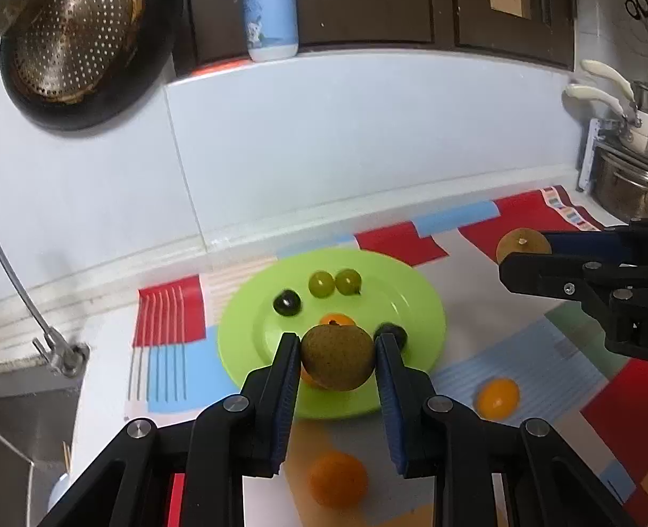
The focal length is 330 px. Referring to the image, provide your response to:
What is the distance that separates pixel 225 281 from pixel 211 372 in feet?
0.41

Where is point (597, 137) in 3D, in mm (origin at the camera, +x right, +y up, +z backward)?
(534, 247, -436)

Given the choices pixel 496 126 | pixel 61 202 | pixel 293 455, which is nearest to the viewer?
pixel 293 455

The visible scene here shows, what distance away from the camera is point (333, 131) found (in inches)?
14.25

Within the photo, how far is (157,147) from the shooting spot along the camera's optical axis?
0.31m

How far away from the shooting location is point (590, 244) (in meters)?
0.12

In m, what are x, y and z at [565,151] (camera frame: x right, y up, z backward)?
(0.476, 0.222, -0.488)

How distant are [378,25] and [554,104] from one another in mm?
344

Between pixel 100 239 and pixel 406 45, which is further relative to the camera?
pixel 406 45

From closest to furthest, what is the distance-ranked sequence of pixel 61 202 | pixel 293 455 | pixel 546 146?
1. pixel 293 455
2. pixel 61 202
3. pixel 546 146

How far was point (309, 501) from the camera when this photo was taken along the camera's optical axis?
0.18 metres

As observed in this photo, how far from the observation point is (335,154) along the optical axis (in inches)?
14.94

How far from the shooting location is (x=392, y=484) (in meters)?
0.19

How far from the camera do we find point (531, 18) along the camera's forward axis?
1.251 ft

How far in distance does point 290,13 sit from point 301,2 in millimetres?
68

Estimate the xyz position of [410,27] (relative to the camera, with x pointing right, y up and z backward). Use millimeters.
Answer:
(121, 337, -364)

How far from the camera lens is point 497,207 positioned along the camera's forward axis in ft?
1.50

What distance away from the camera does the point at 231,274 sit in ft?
1.26

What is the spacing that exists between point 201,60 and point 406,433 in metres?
0.42

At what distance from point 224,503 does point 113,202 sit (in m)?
0.38

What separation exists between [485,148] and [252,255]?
1.236 ft

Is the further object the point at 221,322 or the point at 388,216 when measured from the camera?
the point at 388,216
